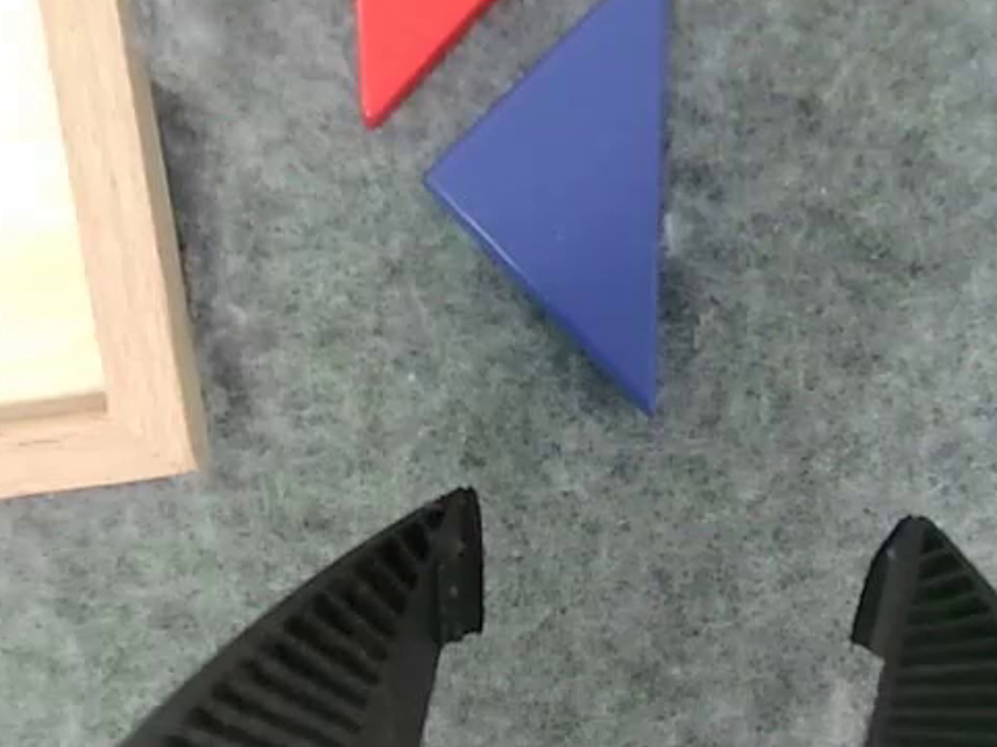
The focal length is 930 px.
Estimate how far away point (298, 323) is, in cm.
14.0
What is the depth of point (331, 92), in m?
0.137
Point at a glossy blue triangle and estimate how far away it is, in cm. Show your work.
Location: (557, 176)
Opposite edges: (431, 170), (663, 179)
Size in pixels = √((663 − 431)² + (179 − 170)²) = 232 px
True size ≈ 3.3 cm
Depth = focal length × true size / size in pixels = 930 × 3.3 / 232 = 13.2 cm
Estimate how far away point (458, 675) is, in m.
0.149
